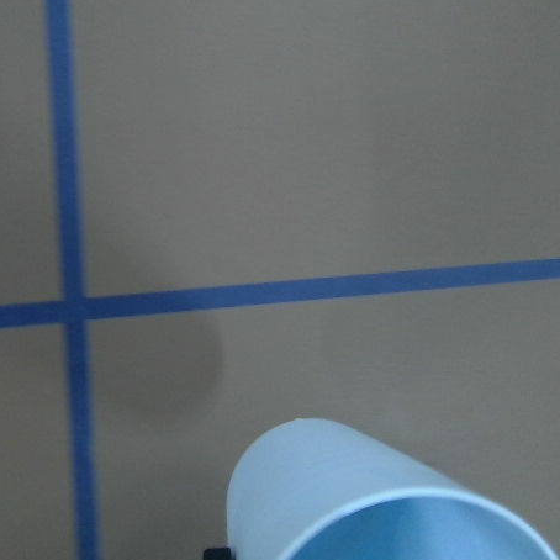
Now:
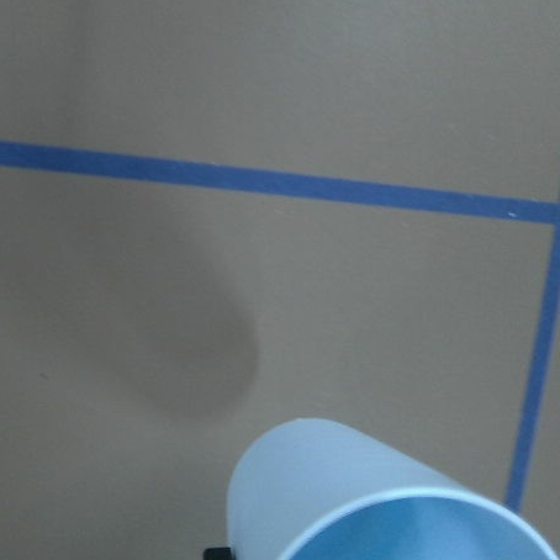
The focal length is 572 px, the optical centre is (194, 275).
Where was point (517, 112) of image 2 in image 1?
out of view
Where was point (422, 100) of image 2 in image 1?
out of view
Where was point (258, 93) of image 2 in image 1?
out of view
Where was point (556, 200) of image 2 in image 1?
out of view
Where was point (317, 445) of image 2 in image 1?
moved
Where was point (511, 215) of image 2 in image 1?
out of view
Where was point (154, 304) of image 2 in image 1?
out of view
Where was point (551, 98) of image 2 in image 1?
out of view
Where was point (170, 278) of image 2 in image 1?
out of view
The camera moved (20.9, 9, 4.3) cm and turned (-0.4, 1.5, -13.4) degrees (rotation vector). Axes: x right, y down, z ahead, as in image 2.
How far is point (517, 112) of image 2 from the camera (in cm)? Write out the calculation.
Same point in image 1: out of view, so can't triangulate
Estimated depth ≈ 25.9 cm
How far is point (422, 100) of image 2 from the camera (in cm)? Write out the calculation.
Same point in image 1: out of view, so can't triangulate
Estimated depth ≈ 25.2 cm
